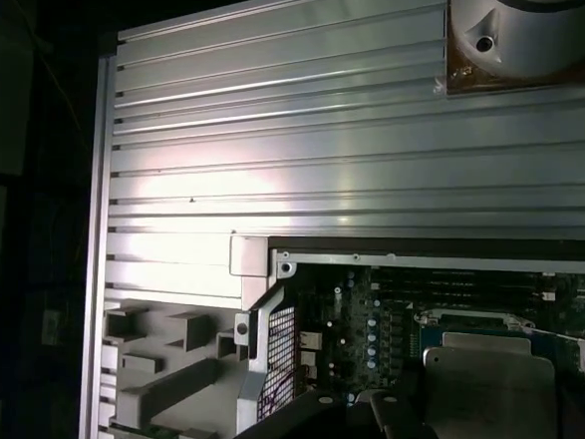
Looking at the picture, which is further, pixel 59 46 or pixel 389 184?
pixel 59 46

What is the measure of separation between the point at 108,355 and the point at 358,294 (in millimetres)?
351

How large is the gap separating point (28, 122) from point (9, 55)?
242mm

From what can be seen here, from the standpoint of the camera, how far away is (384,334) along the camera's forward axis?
36.9cm

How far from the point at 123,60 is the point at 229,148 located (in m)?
0.226

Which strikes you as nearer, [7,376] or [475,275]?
[475,275]

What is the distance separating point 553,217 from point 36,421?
169.2 centimetres

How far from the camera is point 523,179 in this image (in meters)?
0.354

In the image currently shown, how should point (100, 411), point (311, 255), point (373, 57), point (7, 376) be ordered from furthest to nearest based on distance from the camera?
1. point (7, 376)
2. point (100, 411)
3. point (373, 57)
4. point (311, 255)

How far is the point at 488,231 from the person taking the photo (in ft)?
1.169

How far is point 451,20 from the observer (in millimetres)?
369

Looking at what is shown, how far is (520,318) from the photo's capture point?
33.0cm

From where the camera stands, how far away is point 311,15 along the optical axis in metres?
0.447

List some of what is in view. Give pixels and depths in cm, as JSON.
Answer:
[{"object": "cpu", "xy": [487, 391], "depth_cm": 15.0}]

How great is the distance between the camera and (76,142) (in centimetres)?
146.8

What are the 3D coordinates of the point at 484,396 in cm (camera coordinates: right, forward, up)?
(7.3, 14.9, -6.7)

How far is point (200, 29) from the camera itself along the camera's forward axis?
503mm

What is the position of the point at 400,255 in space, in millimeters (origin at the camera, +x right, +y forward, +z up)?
(65, 238, -22)
